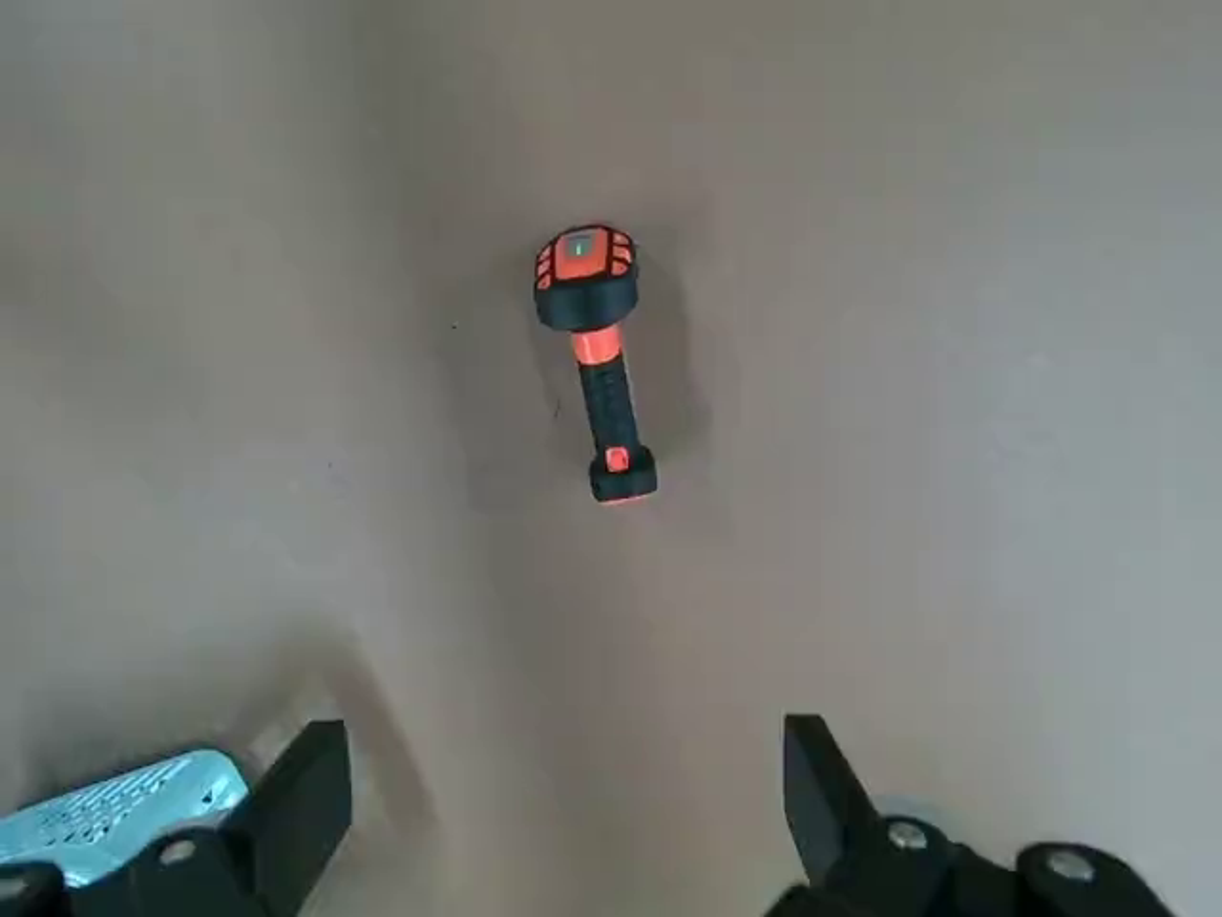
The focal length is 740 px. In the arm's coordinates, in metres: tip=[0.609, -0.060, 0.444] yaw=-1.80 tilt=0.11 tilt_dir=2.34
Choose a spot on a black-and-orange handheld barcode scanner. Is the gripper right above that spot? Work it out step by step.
Black-and-orange handheld barcode scanner: at (587, 266)
Spot straight below the gripper: (635, 428)
Offset right in the picture ≈ -0.032 m
Offset up in the picture ≈ 0.110 m
Picture right, in the arm's axes = (cos(yaw), sin(yaw)) = (cos(-1.80), sin(-1.80)) = (-0.227, -0.974)
Picture up, in the arm's axes = (-sin(yaw), cos(yaw)) = (0.974, -0.227)
Move = offset right × picture right + offset up × picture up = -0.032 × (-0.227, -0.974) + 0.110 × (0.974, -0.227) = (0.114, 0.006) m
Target = tip + move = (0.609, -0.060) + (0.114, 0.006) = (0.723, -0.054) m
Distance to move = √(0.114² + 0.006²) = 0.114 m
Lined up (within 0.02 m)? 0.114 ≥ 0.02, so no
